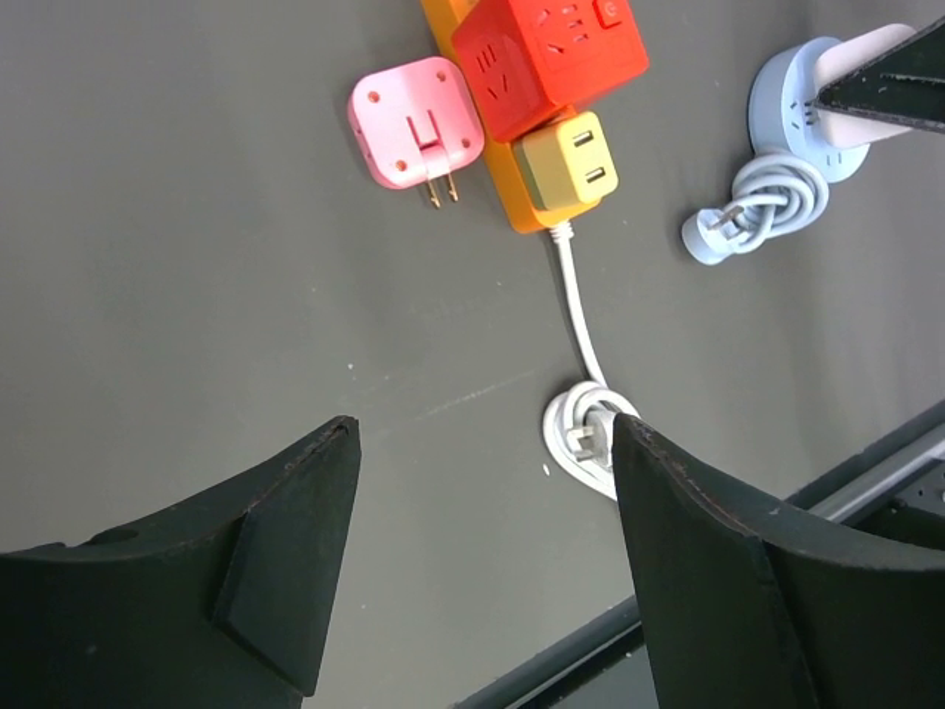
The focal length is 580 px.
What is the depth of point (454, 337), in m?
0.34
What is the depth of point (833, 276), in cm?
46.6
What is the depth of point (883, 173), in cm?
48.0
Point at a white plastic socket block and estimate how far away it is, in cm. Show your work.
Position in the image: (783, 117)
Edge pixels: (785, 51), (816, 167)
Size in pixels = √((816 − 785)² + (167 − 51)²) = 120 px
True size ≈ 8.2 cm
Distance = focal length × true size / size in pixels = 580 × 8.2 / 120 = 39.6 cm
